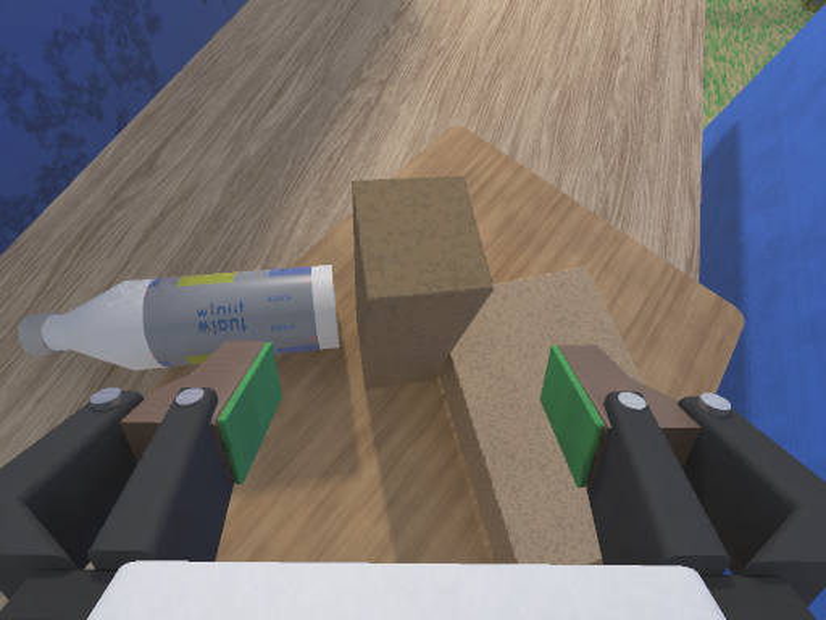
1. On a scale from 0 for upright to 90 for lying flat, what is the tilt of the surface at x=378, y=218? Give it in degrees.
90
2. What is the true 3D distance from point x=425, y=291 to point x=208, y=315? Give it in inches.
7.0
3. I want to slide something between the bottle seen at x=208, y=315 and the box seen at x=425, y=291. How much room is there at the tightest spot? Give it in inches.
0.6
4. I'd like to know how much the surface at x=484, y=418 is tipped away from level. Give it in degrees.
0
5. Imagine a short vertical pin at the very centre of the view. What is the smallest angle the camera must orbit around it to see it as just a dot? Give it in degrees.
25
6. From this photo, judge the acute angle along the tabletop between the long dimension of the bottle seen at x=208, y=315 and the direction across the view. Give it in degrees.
9
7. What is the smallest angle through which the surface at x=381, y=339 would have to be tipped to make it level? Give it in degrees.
90
